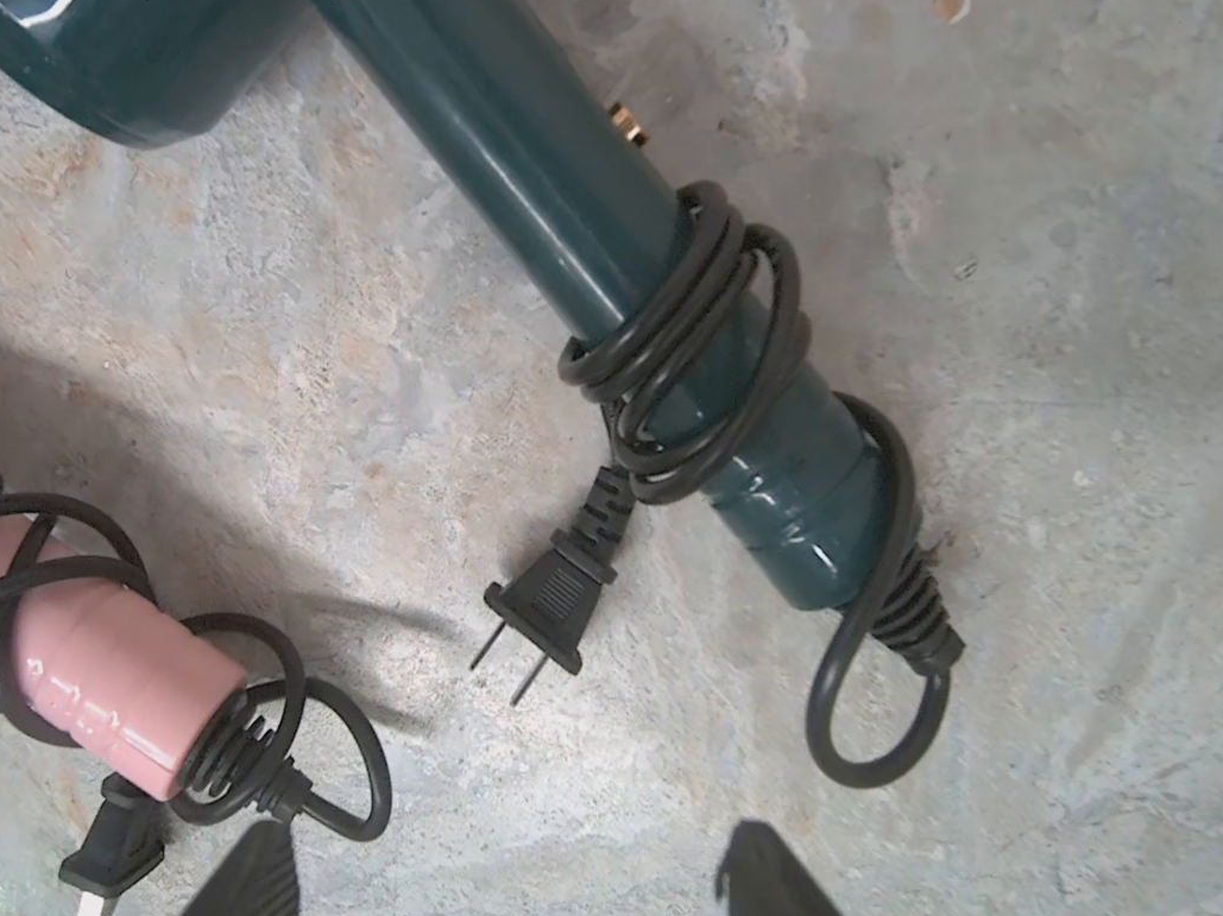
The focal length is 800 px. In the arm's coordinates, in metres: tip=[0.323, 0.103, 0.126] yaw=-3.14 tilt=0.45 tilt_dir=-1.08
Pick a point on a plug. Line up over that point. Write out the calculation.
Plug: pixel (543, 604)
Spot straight below the gripper: (600, 598)
Error right in the picture ≈ -0.013 m
Error up in the picture ≈ -0.001 m
Picture right, in the arm's axes = (cos(yaw), sin(yaw)) = (cos(-3.14), sin(-3.14)) = (-1.000, -0.002)
Picture up, in the arm's axes = (-sin(yaw), cos(yaw)) = (0.002, -1.000)
Move = error right × picture right + error up × picture up = -0.013 × (-1.000, -0.002) + (-0.001) × (0.002, -1.000) = (0.013, 0.001) m
New position = tip + move = (0.323, 0.103) + (0.013, 0.001) = (0.336, 0.104) m
Length of the move = √(0.013² + 0.001²) = 0.013 m
Lined up to begin with (within 0.02 m)? 0.013 < 0.02, so yes
